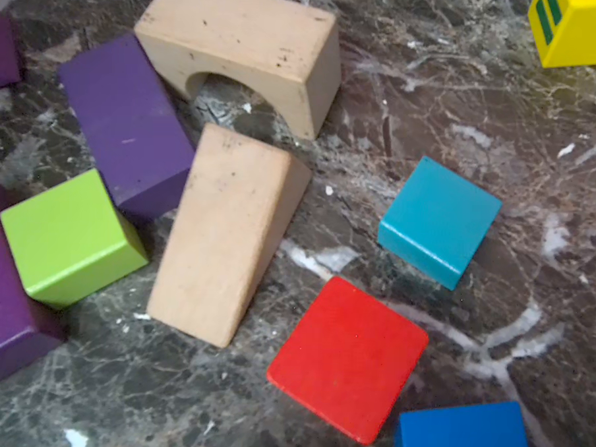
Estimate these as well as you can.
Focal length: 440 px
**Question:** Find the depth of the spot at 77,228. I need it in millimetres.
**Answer:** 150

**Question:** Along the viewing direction, how far away is the spot at 529,301? I need it in millimetres.
**Answer:** 132

**Question:** what's the real distance the spot at 57,435 to the spot at 593,405
I need it in millimetres.
**Answer:** 158

